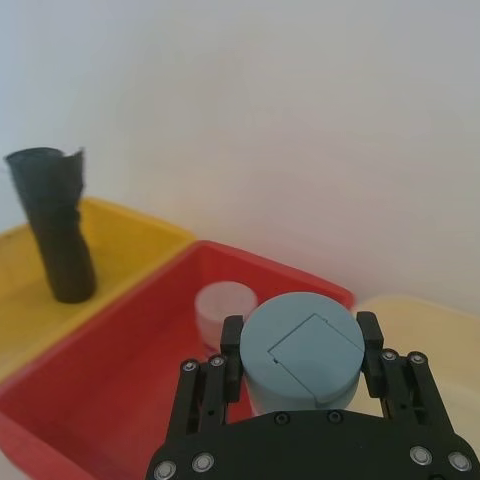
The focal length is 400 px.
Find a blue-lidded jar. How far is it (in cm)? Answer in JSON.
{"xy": [302, 343], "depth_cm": 14.9}
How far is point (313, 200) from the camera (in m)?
0.388
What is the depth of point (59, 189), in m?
0.306
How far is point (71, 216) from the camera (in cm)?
32.9
